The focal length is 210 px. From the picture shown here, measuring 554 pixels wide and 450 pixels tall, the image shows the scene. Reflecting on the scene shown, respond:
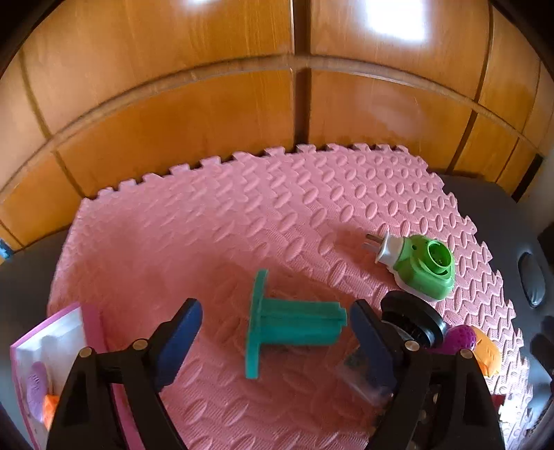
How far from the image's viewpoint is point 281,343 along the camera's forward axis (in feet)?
0.40

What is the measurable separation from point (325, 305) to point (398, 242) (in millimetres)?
84

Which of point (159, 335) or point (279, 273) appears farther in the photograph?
point (279, 273)

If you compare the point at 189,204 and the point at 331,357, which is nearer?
the point at 331,357

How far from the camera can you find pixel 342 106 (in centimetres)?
24.0

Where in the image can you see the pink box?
(92, 320)

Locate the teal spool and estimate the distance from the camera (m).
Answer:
(287, 327), 0.116 m

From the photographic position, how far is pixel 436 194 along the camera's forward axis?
23.2 centimetres

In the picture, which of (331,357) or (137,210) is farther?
(137,210)

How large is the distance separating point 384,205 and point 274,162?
14.6cm

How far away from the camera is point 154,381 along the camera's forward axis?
52mm

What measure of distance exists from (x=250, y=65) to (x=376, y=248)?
0.24 meters

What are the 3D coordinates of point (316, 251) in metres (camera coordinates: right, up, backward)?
(0.036, -0.008, -0.185)

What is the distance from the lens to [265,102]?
0.22 m

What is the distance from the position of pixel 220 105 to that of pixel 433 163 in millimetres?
423

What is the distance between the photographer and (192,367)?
0.424ft

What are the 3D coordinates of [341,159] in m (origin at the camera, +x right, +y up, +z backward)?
(0.090, 0.111, -0.265)

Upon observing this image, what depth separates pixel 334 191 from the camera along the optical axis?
0.748 feet

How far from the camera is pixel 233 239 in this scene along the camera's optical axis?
0.19 m
